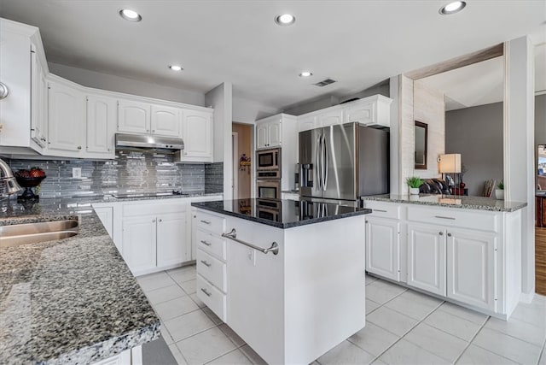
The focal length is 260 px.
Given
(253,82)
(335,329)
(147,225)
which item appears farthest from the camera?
(253,82)

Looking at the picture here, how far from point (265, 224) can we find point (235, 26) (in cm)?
182

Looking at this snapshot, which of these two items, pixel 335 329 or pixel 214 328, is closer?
pixel 335 329

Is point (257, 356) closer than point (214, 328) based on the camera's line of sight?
Yes

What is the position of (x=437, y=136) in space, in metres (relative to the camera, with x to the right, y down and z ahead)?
(2.74, -0.77, 4.39)

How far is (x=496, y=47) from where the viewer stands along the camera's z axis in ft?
8.68

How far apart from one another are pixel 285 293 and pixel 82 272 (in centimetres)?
98

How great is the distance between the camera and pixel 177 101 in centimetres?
391

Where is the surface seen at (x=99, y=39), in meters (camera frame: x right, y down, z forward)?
(-1.66, -1.36, 2.51)

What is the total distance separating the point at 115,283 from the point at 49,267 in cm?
32

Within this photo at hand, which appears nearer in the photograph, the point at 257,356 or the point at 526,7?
the point at 257,356

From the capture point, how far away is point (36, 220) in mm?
1695

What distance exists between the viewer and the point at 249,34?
244cm

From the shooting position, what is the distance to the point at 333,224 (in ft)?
5.49

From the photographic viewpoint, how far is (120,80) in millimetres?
3463

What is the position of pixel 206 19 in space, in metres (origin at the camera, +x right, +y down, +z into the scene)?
(-0.55, -1.37, 2.20)

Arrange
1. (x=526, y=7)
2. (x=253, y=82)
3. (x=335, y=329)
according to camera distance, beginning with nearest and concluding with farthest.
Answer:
(x=335, y=329), (x=526, y=7), (x=253, y=82)

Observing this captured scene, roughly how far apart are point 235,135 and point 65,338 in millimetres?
5581

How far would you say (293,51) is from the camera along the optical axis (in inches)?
109

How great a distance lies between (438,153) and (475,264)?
2792mm

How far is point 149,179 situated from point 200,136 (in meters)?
0.93

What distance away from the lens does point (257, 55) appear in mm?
2883

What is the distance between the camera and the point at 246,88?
157 inches
